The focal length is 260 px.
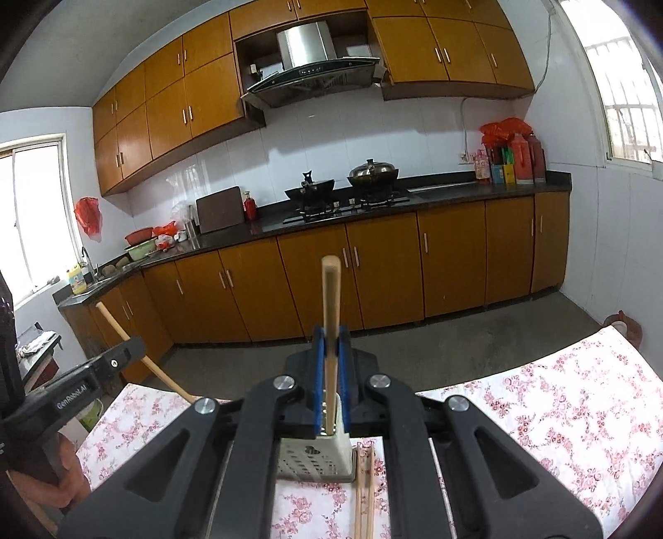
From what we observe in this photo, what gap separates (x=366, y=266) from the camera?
139.8 centimetres

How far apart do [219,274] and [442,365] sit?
1394mm

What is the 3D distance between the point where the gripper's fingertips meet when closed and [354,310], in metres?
1.41

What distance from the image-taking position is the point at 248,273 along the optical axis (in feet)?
4.81

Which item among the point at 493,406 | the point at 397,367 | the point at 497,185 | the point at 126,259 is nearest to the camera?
the point at 493,406

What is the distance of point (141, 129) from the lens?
1336 mm

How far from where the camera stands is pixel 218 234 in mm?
1730

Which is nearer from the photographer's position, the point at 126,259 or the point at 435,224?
the point at 435,224

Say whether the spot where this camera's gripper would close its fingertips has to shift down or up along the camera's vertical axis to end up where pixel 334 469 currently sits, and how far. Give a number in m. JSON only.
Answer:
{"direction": "down", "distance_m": 0.205}

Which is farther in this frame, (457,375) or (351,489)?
(457,375)

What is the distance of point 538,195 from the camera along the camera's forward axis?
111.9cm

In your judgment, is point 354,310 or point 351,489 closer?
point 351,489

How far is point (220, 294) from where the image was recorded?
60.59 inches

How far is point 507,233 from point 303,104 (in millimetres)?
1641

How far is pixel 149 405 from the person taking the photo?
0.41 meters

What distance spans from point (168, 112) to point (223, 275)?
1.29 meters

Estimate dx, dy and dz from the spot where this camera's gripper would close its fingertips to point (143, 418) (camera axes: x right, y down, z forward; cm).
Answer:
(-41.3, 28.9, 24.6)

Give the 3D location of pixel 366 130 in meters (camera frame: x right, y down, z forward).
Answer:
(0.256, -1.010, 1.632)

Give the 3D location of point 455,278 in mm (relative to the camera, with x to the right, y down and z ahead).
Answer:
(740, 47, 1382)

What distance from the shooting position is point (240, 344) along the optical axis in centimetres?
175.4

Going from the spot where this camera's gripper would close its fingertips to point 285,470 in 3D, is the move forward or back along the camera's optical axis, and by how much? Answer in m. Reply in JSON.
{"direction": "forward", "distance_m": 0.123}

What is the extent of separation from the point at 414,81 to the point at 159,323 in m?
2.47

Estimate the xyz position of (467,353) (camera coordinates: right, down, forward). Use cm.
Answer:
(75.2, 45.3, 120.3)

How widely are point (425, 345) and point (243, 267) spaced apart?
45.78 inches

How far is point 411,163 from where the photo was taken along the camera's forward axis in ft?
5.52

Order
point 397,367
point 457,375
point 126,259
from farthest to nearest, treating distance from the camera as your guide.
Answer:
1. point 126,259
2. point 397,367
3. point 457,375

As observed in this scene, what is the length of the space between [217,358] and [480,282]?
1832mm
